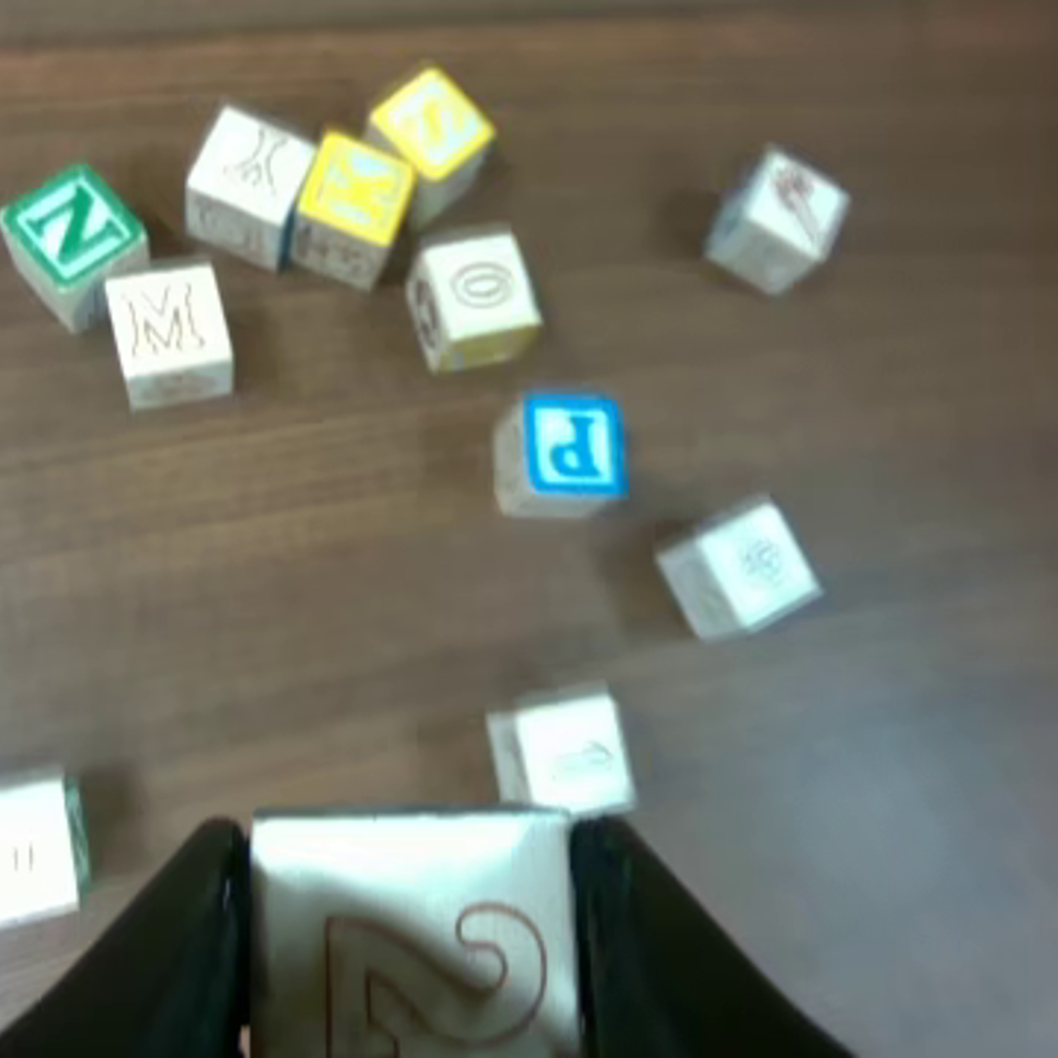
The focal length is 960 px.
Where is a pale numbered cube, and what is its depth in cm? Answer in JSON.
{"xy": [780, 218], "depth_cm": 31.5}
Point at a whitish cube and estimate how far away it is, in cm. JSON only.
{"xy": [465, 289], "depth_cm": 28.5}
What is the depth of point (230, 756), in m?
0.272
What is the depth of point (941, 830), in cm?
30.9
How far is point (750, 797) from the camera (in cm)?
29.9
